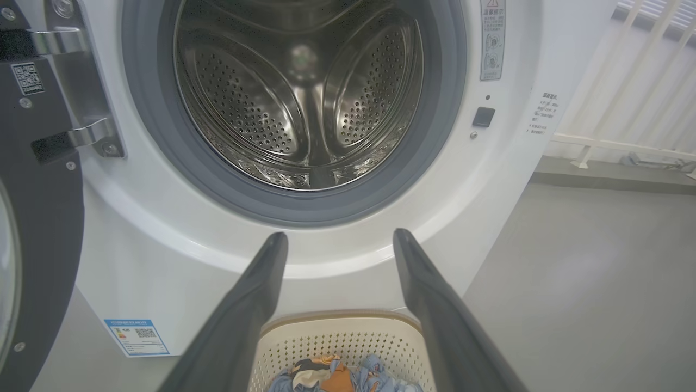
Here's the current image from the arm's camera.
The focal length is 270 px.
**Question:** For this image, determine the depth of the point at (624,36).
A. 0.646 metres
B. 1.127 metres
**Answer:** B.

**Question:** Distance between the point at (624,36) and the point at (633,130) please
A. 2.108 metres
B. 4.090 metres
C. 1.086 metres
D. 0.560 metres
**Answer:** D.

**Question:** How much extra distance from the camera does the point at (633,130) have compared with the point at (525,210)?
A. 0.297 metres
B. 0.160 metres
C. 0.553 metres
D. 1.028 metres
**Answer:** A.

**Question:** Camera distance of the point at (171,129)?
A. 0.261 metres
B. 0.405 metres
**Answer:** A.

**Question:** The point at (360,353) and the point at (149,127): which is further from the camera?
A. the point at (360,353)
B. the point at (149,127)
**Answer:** A.

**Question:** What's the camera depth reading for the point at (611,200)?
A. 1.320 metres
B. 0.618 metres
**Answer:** A.

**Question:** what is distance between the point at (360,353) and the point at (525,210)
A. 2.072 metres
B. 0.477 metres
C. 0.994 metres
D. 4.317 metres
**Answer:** C.

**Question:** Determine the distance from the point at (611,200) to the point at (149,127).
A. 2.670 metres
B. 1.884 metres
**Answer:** B.

